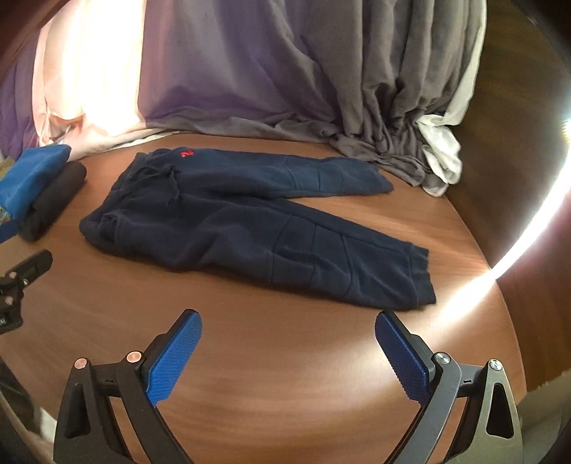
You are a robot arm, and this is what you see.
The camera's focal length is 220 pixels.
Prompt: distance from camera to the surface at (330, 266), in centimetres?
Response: 22.2 cm

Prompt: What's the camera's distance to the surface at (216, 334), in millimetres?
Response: 178 mm

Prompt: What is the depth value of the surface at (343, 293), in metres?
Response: 0.212 m

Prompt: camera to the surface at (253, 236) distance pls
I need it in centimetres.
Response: 24.4 cm

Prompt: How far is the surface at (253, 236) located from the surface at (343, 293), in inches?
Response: 4.5 in

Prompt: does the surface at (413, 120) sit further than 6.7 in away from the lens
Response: yes

